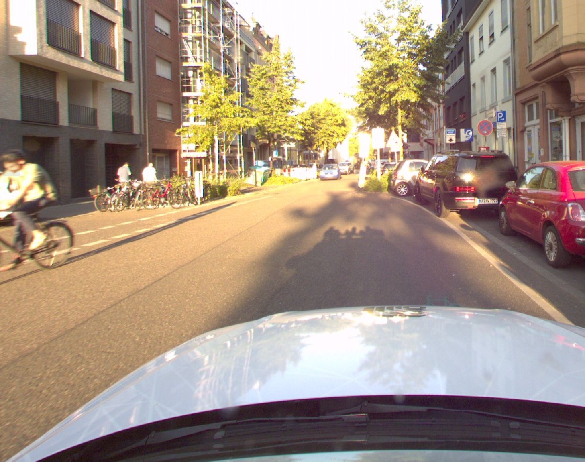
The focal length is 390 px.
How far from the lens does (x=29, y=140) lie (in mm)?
18496

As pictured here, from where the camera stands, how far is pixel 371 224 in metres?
9.00

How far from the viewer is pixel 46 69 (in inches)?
711

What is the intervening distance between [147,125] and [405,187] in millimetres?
16746

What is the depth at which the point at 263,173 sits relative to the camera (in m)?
28.7

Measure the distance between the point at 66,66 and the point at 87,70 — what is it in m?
0.98

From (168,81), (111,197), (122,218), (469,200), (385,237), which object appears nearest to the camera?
(385,237)

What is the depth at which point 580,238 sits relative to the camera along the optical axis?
4462mm

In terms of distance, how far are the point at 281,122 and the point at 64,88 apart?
13.1 metres

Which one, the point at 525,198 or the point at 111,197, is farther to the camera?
the point at 111,197

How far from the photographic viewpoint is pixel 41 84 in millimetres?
18190

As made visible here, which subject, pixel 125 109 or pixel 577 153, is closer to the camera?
pixel 577 153

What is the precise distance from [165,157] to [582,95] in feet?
84.1

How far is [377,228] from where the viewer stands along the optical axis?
8.51 m

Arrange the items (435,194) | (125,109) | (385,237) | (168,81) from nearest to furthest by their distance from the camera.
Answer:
(385,237) → (435,194) → (125,109) → (168,81)

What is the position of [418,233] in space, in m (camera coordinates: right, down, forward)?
(2.59, 0.09, 7.76)

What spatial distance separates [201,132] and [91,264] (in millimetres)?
13851

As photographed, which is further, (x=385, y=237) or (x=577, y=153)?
(x=577, y=153)

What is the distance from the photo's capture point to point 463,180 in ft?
28.0

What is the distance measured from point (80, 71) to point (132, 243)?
1330 cm

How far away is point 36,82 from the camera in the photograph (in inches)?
700

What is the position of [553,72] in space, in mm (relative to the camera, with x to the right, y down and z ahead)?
(7801, -4579, 9768)

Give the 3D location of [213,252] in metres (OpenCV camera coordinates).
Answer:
(-1.24, 0.32, 7.37)
